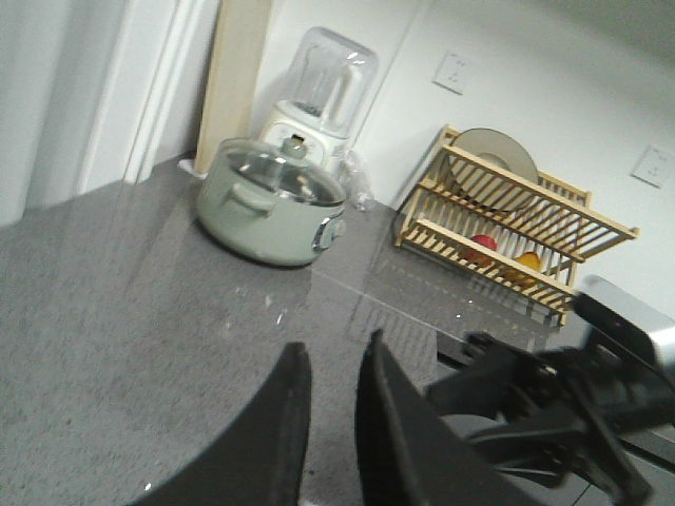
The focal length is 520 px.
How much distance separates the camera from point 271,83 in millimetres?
1350

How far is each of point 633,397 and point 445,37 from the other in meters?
1.071

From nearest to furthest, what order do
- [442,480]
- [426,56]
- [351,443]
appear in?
[442,480], [351,443], [426,56]

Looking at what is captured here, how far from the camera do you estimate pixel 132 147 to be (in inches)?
36.53

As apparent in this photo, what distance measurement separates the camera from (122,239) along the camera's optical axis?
782 millimetres

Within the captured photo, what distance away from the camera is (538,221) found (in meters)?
1.256

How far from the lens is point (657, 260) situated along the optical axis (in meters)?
1.359

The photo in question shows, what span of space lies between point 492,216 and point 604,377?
3.029 feet

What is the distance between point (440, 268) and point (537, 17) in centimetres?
62.0

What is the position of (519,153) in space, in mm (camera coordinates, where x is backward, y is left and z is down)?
(-1296, -450, -195)

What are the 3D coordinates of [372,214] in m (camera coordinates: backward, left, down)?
(-1.374, -0.092, -0.047)

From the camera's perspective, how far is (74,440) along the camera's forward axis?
472mm

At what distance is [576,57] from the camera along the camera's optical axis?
1224 millimetres

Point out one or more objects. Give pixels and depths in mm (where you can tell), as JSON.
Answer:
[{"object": "blender", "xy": [321, 91]}, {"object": "wooden dish rack", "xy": [514, 224], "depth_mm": 1260}, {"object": "pale green lidded pot", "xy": [270, 202], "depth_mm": 820}]

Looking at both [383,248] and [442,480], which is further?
[383,248]

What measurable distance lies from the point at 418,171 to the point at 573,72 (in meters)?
0.428

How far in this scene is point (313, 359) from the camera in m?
0.719

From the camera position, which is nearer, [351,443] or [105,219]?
[351,443]
